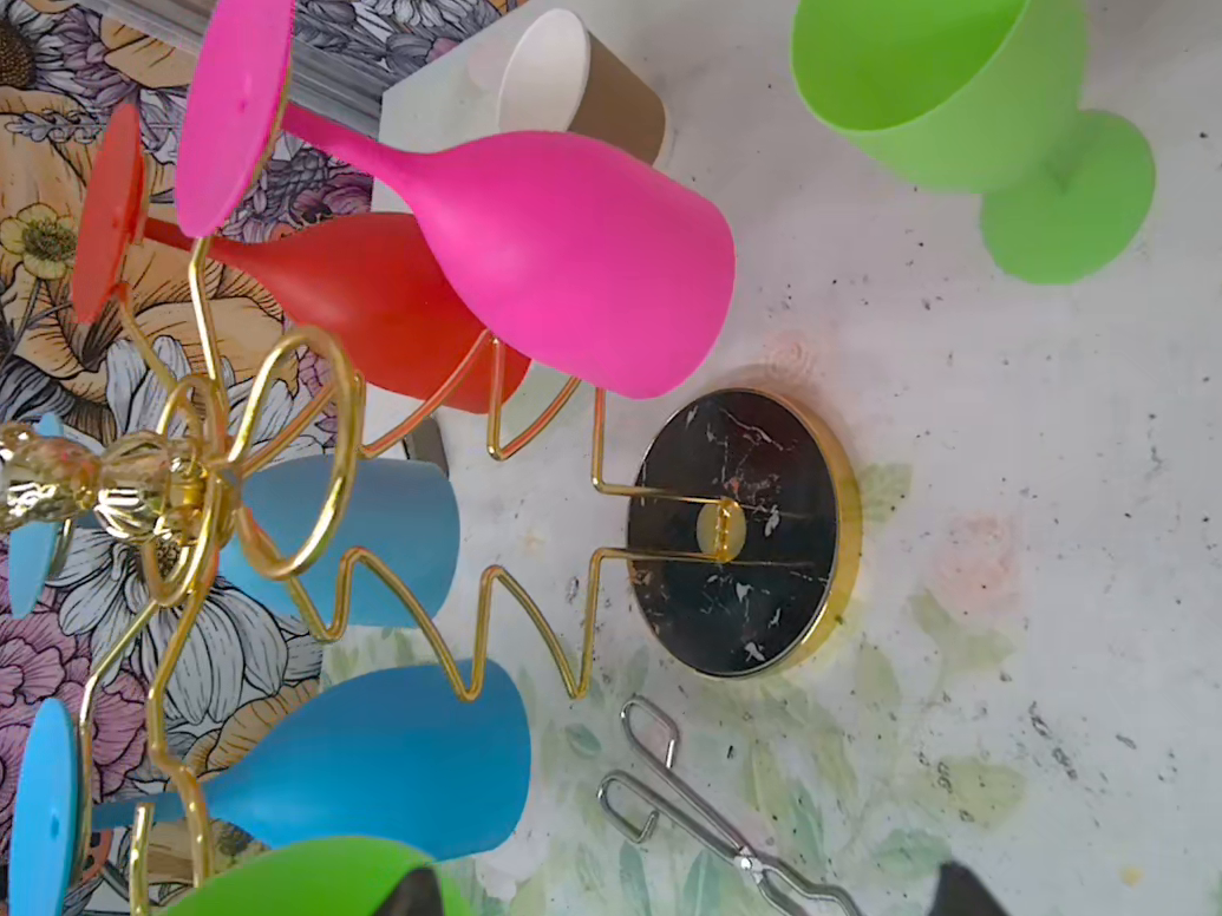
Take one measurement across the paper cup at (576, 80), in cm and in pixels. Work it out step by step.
True span ≈ 9.8 cm
Opposite edges: (508, 66), (657, 97)
Span in pixels = √((657 - 508)² + (97 - 66)²) = 152 px
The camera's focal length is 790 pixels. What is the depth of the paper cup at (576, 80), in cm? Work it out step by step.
Depth = focal length · true span / span in pixels = 790 · 9.8 / 152 = 50.9 cm
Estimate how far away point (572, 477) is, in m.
0.57
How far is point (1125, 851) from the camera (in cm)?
32.0
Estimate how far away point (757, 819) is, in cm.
43.7
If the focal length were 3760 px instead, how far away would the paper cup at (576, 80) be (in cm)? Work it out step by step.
Depth = focal length · true span / span in pixels = 3760 · 9.8 / 152 = 242.4 cm
